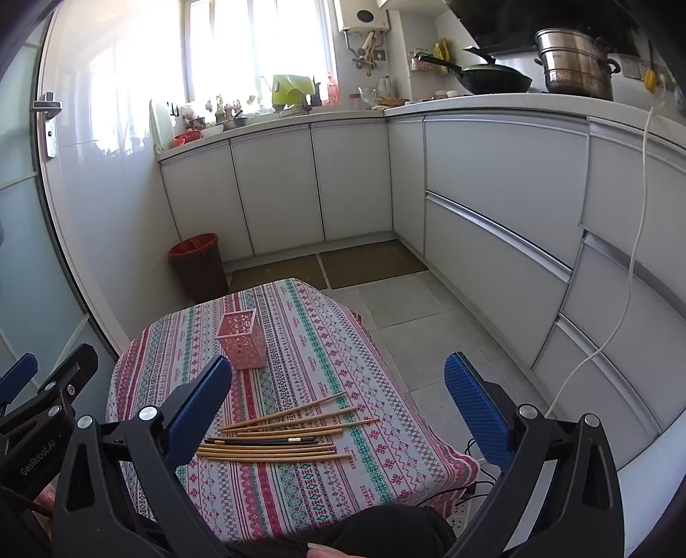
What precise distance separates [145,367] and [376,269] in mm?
1086

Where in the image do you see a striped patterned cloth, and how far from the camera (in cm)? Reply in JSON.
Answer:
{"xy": [326, 344], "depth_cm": 55.6}

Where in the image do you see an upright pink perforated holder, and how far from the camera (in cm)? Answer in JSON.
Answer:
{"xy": [242, 341], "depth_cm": 46.7}

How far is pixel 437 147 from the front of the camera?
842 mm

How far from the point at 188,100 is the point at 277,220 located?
4.097ft

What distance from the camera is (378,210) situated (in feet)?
4.710

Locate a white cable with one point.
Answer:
(628, 295)

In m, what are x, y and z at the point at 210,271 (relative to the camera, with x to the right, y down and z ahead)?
(-0.600, -0.059, 1.144)

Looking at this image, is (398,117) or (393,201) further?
(393,201)

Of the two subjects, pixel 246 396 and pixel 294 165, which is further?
pixel 294 165

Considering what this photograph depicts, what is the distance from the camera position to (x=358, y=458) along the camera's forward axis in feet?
1.094

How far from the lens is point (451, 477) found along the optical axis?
0.950 ft

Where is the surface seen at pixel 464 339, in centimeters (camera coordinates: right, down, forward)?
(44.7, 19.8, 84.3)

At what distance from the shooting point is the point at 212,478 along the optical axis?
301mm

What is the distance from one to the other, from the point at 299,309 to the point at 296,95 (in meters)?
1.340

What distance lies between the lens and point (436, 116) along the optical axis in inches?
30.27

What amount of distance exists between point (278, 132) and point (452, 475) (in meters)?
1.390

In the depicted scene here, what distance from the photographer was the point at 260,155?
3.780 feet

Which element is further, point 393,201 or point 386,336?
point 393,201

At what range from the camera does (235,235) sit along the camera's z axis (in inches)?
52.59
